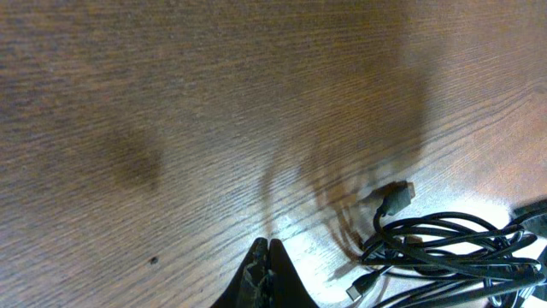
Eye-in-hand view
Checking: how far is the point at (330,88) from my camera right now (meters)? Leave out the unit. 0.149
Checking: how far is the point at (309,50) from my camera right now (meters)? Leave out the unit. 0.137
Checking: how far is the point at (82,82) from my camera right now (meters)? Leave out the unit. 0.089
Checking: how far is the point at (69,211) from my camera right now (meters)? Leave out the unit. 0.094
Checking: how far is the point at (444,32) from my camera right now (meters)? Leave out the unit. 0.202
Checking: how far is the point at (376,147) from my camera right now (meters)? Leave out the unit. 0.183
